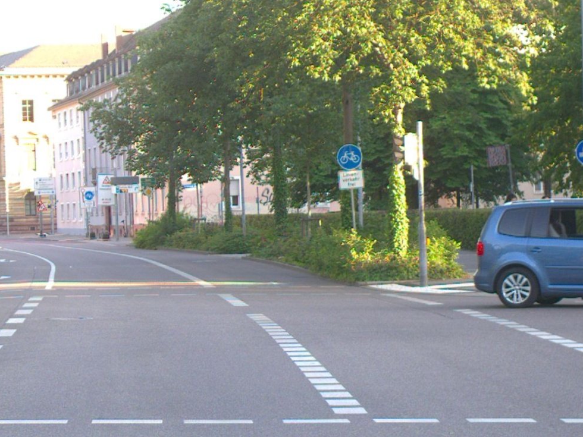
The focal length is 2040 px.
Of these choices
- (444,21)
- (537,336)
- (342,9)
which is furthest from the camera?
(444,21)

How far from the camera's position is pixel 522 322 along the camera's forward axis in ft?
89.5

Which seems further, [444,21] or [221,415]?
[444,21]

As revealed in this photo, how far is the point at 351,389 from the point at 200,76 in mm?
49284

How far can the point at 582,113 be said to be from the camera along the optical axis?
5390 centimetres

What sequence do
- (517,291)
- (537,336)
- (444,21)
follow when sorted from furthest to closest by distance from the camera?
(444,21)
(517,291)
(537,336)

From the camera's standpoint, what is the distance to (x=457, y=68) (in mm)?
46793

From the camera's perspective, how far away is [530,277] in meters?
30.7

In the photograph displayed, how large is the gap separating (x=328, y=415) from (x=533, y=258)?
15339mm

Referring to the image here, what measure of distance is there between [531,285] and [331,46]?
11569 mm

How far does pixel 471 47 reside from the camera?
137 ft

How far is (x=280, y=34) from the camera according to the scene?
45.1 m

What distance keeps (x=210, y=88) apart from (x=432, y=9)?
77.6 feet

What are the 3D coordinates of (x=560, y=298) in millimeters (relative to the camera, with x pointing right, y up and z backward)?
(4199, -1242, -32172)

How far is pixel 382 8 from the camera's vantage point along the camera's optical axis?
43.2 meters

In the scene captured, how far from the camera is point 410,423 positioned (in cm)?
1519

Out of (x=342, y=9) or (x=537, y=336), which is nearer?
(x=537, y=336)

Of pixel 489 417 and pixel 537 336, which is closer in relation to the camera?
pixel 489 417

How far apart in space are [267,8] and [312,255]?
15011mm

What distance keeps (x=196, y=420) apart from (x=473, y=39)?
1069 inches

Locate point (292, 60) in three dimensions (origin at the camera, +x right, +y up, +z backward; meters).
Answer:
(0.04, 3.50, -45.64)

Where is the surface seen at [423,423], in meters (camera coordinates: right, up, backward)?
(0.98, -1.51, -15.15)

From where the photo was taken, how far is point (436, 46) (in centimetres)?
4304
